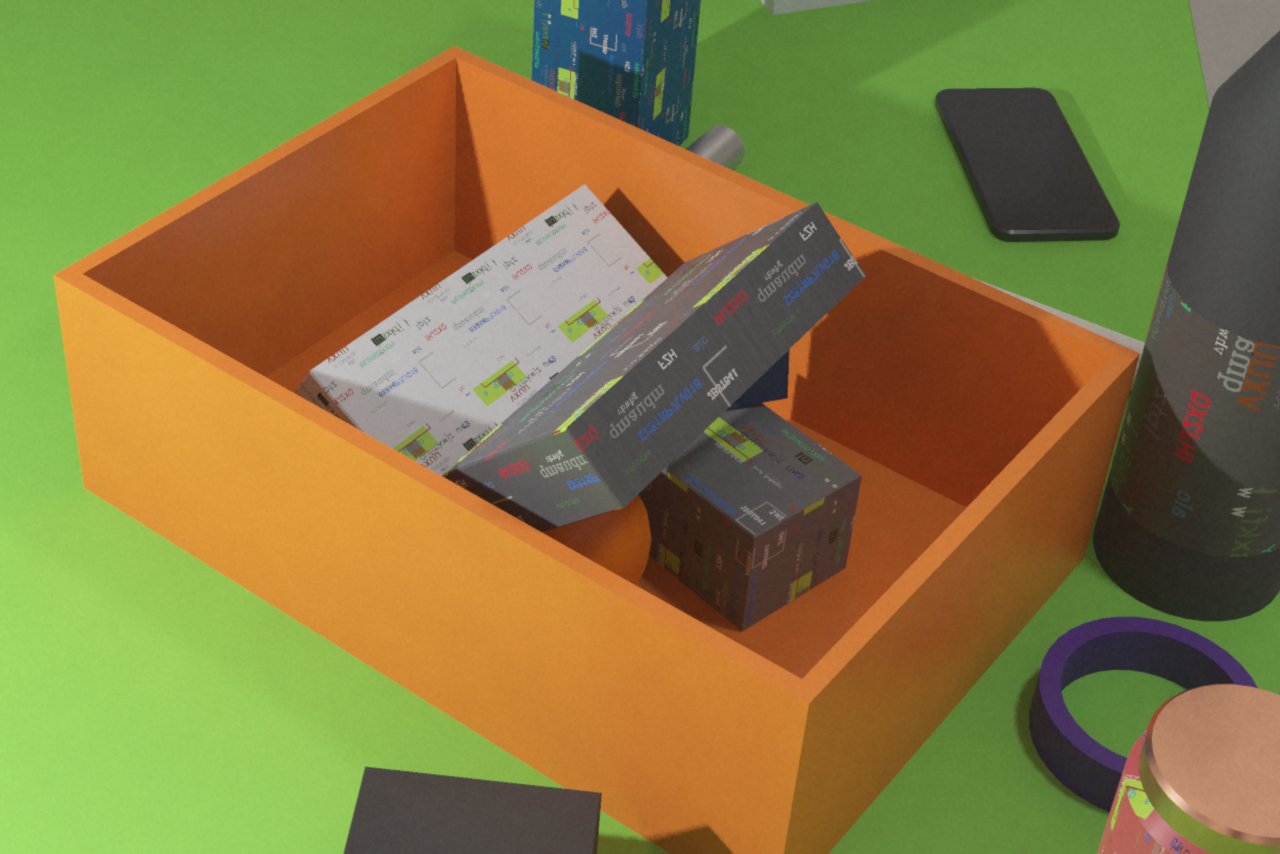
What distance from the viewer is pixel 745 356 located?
0.81 metres

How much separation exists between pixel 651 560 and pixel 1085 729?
0.667 feet

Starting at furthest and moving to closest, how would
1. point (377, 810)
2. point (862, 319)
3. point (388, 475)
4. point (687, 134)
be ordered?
point (687, 134)
point (862, 319)
point (388, 475)
point (377, 810)

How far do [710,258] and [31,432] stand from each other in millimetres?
340

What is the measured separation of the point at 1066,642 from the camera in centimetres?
89.1

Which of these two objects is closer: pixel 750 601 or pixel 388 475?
pixel 388 475

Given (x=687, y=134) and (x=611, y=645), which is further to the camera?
(x=687, y=134)

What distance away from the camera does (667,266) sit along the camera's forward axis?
3.365 ft

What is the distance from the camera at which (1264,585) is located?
0.94 meters

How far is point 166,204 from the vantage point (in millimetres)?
1139

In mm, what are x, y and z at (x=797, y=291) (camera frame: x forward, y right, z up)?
(834, 63, 54)

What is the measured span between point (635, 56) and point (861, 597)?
343mm

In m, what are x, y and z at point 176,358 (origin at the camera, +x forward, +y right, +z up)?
(0.859, -0.190, 0.028)

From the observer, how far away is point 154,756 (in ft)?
2.76

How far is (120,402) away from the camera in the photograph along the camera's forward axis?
0.90 meters

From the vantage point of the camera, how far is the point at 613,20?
1.11 m

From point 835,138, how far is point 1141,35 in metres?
0.25
